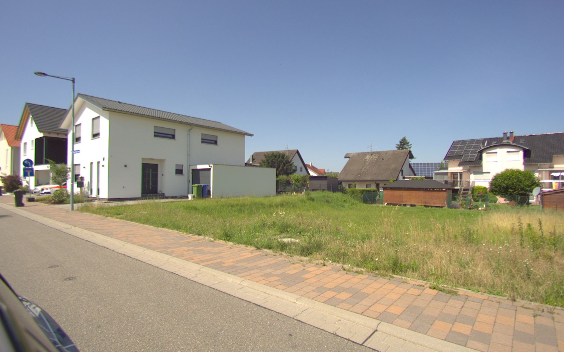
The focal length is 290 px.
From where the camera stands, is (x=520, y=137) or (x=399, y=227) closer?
(x=399, y=227)

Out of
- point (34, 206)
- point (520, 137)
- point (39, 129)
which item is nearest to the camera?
point (34, 206)

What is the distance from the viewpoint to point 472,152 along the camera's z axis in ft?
154

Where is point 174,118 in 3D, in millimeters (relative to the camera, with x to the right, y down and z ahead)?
(-8303, -4410, 23533)

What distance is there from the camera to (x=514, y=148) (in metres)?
41.2

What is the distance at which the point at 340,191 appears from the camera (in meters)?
36.1

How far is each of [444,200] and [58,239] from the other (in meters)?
31.4

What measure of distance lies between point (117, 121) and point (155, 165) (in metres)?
4.23

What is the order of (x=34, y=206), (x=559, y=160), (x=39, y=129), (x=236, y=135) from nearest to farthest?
(x=34, y=206) → (x=236, y=135) → (x=39, y=129) → (x=559, y=160)

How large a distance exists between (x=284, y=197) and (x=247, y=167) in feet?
19.0

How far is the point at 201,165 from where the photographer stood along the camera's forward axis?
21.9 metres

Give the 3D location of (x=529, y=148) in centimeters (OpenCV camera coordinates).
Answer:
(3419, -344, 3981)

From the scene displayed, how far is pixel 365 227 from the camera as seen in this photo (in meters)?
17.0

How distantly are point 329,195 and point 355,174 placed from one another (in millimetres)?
28608

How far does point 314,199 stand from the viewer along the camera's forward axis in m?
27.7

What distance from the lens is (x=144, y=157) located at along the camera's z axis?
2040 cm

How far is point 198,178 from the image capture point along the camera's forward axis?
22.6 meters

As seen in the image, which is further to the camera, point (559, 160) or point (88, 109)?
point (559, 160)

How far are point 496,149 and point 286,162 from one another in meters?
33.7

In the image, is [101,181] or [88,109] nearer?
[101,181]

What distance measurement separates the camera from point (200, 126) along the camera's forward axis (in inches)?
916

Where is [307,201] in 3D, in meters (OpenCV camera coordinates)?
(2.70, 2.36, 26.66)

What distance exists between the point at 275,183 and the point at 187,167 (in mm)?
7696
